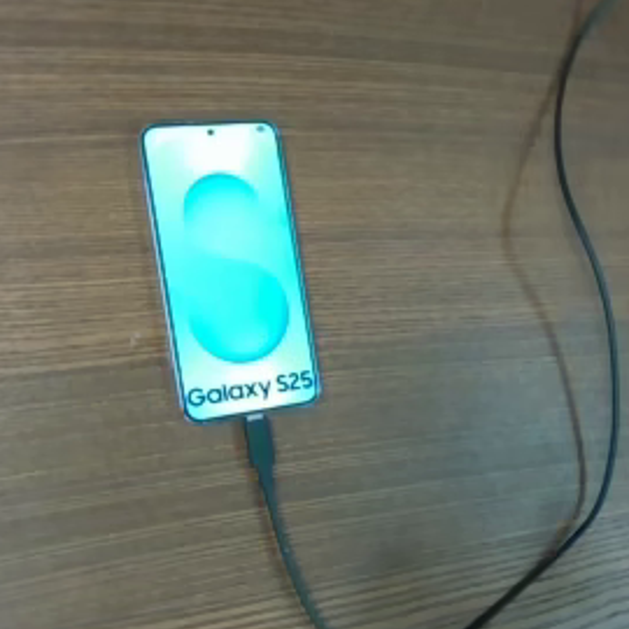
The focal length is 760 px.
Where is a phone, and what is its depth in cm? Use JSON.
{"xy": [210, 161], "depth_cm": 37.3}
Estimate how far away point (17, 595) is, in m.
0.337
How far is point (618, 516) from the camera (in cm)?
46.0
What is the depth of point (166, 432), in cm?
36.6
